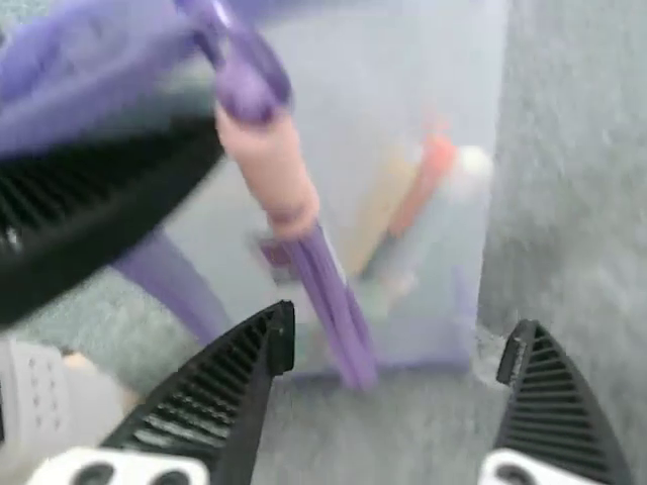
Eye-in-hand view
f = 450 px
<question>What's the camera's distance to the spot at (496, 367)?
1) 14 centimetres
2) 5 centimetres
3) 8 centimetres
4) 24 centimetres</question>
<answer>4</answer>
<question>does the spot at (560, 455) sit further than 10 centimetres away from the lens
1) No
2) Yes</question>
<answer>1</answer>
<question>Compute the depth of the spot at (147, 448) in camera coordinates.
1) 8 centimetres
2) 16 centimetres
3) 4 centimetres</question>
<answer>1</answer>
<question>Looking at this photo, would you say the spot at (584, 78) is nearer to the camera than the spot at (275, 391)?
1) No
2) Yes</question>
<answer>1</answer>
